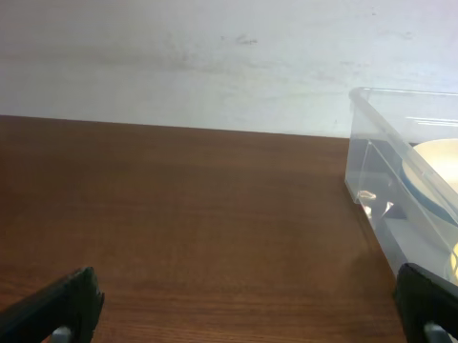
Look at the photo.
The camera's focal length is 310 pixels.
Left or right: which way must the jaws travel to line up with the container @ 404,118? Return JSON.
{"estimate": "right"}

Would the gripper still be short of the container @ 404,118 after advancing 70 centimeters in the direction it points? Return JSON.
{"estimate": false}

